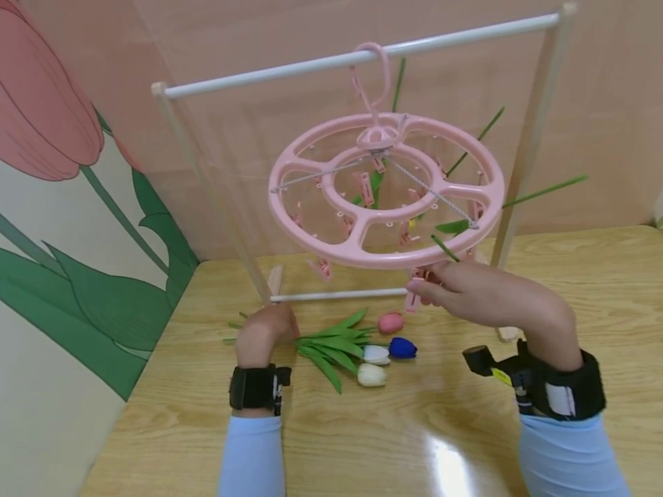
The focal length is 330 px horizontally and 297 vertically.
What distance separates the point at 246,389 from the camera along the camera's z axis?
1.311 feet

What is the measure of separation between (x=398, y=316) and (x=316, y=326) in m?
0.156

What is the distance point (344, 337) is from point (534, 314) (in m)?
0.332

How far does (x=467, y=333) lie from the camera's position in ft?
1.890

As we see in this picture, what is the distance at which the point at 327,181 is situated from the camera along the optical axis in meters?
0.427

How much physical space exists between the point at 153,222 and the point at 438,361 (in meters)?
0.620

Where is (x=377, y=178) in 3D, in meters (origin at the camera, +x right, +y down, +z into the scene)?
(0.079, -0.134, 0.569)

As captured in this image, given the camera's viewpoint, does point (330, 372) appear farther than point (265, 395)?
Yes

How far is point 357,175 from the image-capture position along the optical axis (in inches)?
19.79

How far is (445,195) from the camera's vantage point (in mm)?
391

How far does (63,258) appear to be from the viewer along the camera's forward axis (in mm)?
483

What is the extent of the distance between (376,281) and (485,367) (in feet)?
1.166

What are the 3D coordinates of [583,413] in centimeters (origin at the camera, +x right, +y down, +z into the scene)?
(20.6, 14.9, 27.0)

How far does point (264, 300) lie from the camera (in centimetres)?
66.0

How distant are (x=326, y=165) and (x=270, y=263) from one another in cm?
39.6

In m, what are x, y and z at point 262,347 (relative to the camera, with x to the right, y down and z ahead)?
(-0.090, 0.143, 0.429)

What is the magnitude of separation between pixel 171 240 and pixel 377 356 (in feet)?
1.736

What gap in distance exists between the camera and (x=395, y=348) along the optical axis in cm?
53.0

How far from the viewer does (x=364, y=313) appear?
2.027ft
